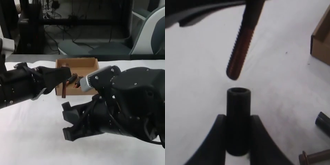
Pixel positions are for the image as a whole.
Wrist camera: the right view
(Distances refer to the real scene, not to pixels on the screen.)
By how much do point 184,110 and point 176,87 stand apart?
2.30 inches

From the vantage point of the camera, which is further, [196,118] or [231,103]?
[196,118]

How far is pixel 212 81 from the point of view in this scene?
34.6cm

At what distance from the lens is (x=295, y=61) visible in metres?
0.32

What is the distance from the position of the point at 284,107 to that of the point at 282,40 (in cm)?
14.2

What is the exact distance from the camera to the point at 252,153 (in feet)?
0.35

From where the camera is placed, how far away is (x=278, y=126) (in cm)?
27.0

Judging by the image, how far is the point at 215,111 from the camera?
31.1 centimetres

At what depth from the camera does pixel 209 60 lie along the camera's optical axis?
14.74 inches

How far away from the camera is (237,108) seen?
114 millimetres

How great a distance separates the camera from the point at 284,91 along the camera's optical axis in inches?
11.82

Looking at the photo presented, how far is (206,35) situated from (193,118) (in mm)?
198

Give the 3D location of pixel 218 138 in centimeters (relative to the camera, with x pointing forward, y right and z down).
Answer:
(9.4, -1.5, 2.9)

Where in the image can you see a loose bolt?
[326, 155]

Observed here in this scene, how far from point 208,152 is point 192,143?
230 mm

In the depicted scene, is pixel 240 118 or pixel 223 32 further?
pixel 223 32

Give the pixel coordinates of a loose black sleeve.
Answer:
[328, 125]

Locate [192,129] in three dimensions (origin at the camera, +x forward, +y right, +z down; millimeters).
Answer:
(304, -94, 80)
